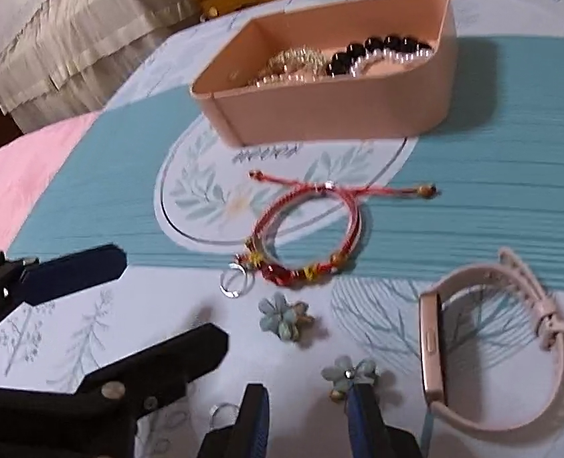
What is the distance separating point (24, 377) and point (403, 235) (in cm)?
28.4

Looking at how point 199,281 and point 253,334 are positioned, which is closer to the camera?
point 253,334

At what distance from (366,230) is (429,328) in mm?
77

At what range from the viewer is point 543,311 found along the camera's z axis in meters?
0.124

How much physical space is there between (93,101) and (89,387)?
1823 millimetres

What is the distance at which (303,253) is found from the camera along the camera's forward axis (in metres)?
0.210

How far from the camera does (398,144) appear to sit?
0.232 metres

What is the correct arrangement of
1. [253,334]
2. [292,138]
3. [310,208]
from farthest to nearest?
[292,138]
[310,208]
[253,334]

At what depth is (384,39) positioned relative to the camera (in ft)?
0.998

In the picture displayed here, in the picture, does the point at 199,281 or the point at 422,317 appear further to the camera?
the point at 199,281

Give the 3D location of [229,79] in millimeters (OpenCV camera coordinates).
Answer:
(-44, -123, 318)

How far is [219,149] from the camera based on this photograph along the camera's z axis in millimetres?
307

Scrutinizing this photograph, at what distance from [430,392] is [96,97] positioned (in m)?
1.825

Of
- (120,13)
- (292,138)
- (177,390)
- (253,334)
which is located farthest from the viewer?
(120,13)

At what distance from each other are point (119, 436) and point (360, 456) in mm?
63

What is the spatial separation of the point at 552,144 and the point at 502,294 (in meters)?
0.102

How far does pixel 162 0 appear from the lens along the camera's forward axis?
48.15 inches

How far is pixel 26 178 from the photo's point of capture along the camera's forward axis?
2.957 feet

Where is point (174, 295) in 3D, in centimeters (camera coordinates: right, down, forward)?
(-6.3, 3.8, 23.0)

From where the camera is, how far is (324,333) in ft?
0.579

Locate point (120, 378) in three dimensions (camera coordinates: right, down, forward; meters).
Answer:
(-0.049, 0.043, 0.109)

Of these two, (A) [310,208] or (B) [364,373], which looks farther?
(A) [310,208]

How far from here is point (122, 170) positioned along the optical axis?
1.191 feet
